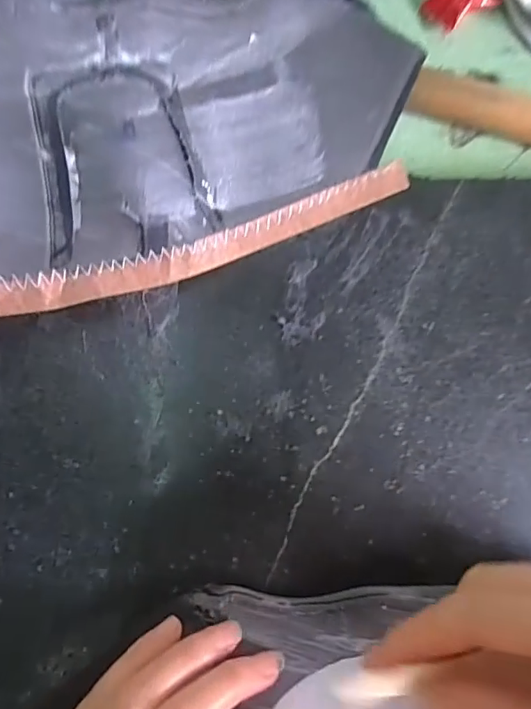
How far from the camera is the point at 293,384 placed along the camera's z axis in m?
0.262

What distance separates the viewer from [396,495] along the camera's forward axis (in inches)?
10.24

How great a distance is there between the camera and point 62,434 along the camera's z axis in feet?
0.805

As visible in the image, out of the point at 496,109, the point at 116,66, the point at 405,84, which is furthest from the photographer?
the point at 496,109

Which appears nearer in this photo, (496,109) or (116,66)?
(116,66)

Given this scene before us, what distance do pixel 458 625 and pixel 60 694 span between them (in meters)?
0.180

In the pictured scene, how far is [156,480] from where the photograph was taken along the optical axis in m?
0.247

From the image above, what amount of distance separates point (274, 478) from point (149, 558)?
0.233ft

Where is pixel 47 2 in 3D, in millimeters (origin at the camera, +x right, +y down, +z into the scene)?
(-81, -131, 195)

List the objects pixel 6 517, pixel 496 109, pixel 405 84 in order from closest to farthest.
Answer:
pixel 6 517 < pixel 405 84 < pixel 496 109

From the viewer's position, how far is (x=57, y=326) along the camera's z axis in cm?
25.2

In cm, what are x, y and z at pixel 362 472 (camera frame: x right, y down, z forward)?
(5.0, 6.0, 26.1)

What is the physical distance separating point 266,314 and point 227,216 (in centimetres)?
5.3

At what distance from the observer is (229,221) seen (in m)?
0.259

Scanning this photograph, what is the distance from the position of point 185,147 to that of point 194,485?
15.8 centimetres

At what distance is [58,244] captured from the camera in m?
0.226

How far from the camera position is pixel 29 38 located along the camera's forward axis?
19.6 cm

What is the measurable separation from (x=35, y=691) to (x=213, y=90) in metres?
0.284

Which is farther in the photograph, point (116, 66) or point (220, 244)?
point (220, 244)

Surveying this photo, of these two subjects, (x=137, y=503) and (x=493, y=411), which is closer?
(x=137, y=503)

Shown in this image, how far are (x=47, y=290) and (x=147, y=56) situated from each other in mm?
108

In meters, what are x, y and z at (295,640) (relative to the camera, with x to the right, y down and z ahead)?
(0.014, 0.130, 0.229)

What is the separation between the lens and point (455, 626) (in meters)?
0.162
